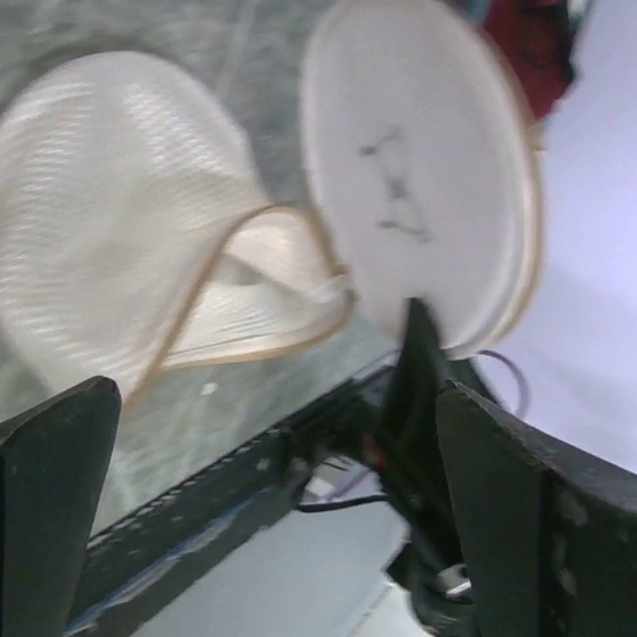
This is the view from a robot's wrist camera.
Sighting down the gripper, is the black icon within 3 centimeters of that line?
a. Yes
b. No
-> b
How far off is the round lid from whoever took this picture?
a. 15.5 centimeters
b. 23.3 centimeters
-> b
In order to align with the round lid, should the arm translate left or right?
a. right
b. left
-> a
